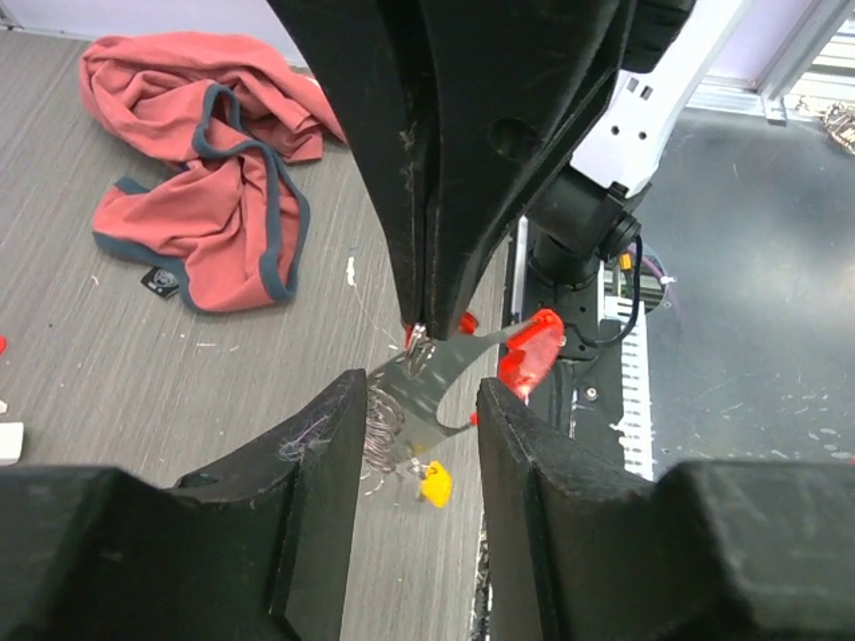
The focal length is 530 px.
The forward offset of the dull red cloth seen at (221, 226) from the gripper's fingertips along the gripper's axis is 31.0 cm.
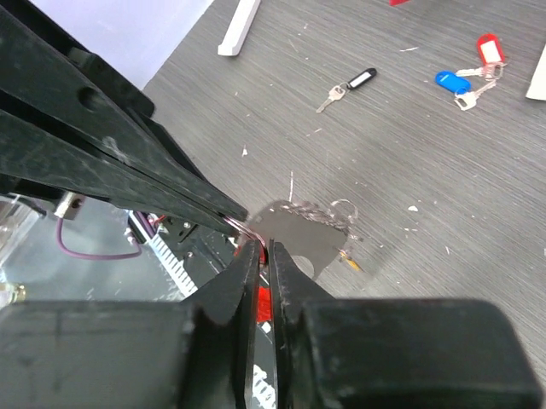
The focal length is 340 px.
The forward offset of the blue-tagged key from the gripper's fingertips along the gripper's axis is 32.4 cm.
